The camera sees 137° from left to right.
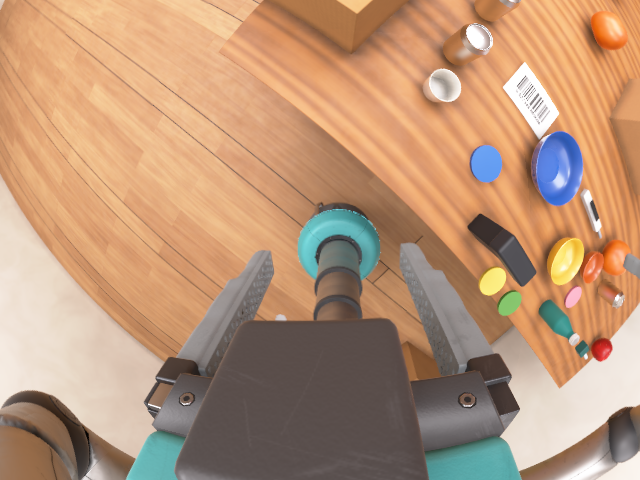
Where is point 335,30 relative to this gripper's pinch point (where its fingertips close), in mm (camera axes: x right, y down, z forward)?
(18, -383, 206)

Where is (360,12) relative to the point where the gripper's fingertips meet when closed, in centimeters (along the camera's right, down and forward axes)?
(4.5, -31.9, 10.0)

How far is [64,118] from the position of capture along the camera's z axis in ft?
4.221

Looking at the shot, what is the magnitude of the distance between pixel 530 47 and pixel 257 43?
2.109 feet

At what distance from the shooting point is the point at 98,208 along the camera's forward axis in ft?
5.089

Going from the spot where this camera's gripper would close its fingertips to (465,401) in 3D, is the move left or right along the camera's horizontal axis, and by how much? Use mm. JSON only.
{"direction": "right", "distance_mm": 23}

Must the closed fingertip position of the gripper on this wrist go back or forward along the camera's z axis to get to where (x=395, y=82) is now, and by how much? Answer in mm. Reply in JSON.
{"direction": "forward", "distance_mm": 297}

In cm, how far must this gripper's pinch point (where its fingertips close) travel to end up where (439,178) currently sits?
46.4

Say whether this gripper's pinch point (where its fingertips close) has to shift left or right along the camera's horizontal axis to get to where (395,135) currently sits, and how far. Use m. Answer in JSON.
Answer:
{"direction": "right", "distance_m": 0.145}

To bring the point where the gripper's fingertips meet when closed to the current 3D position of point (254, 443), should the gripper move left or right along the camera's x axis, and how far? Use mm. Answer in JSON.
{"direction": "left", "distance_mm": 18}

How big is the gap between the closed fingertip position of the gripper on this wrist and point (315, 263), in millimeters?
970

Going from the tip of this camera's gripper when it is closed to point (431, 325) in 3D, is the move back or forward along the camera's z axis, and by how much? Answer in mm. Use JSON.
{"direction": "back", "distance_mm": 71}

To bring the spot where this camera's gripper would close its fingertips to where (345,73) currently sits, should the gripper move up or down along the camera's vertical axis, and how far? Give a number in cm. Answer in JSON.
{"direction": "up", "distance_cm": 34.7}

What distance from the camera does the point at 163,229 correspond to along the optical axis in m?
1.570

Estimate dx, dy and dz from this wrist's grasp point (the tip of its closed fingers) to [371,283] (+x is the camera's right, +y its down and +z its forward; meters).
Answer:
(0.304, 0.253, 1.435)

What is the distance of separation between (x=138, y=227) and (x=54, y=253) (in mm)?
1468

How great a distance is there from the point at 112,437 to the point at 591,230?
116.31 inches

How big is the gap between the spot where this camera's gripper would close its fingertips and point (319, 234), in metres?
0.917

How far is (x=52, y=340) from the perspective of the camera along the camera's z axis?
1.327 m

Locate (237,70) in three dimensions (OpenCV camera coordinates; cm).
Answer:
(-44.2, -90.7, 119.3)
